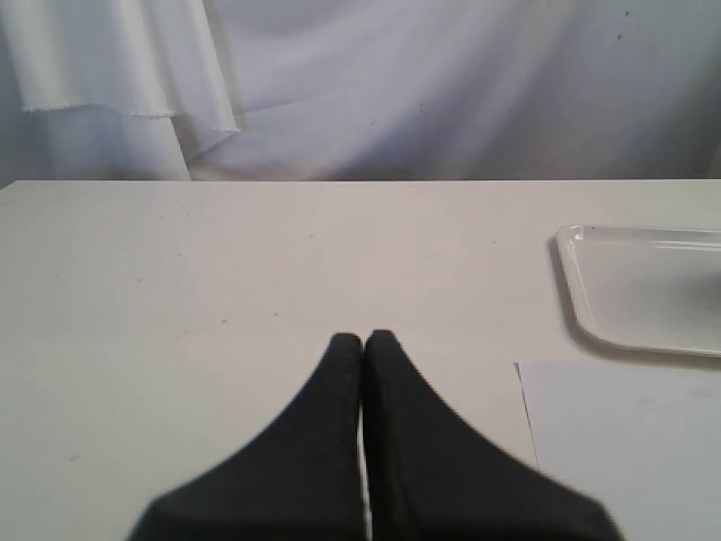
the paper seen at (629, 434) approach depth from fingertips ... 19.3cm.
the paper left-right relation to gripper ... Right.
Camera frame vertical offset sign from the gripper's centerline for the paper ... Down.
